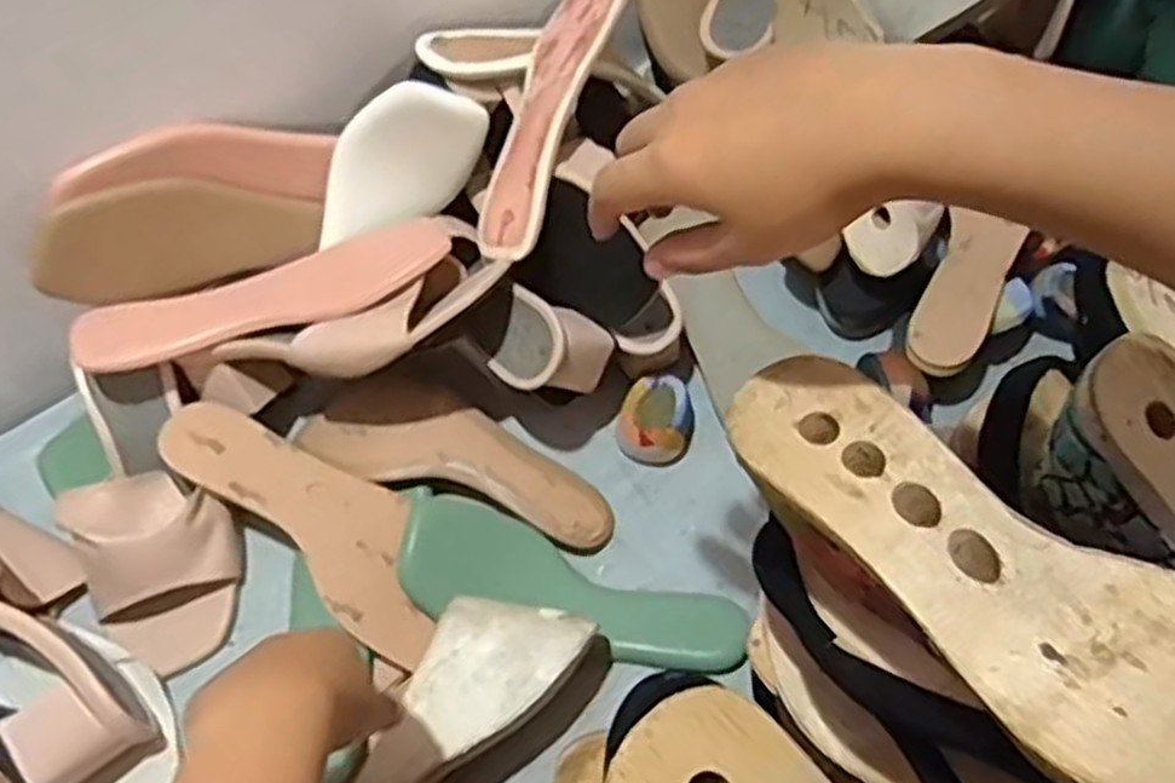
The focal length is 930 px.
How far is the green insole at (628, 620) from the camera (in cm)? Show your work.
Edges: (401, 545), (749, 629)
Physical size ≈ 23.5 cm
Apparent size = sqrt((749 - 401)^2 + (629 - 545)^2) = 358 px
Depth = focal length * physical size / apparent size = 930 * 23.5 / 358 = 61.0 cm
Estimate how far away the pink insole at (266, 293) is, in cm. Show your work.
Edges: (70, 344), (465, 233)
Physical size ≈ 28.0 cm
Apparent size = sqrt((465 - 70)^2 + (344 - 233)^2) = 410 px
Depth = focal length * physical size / apparent size = 930 * 28.0 / 410 = 63.5 cm
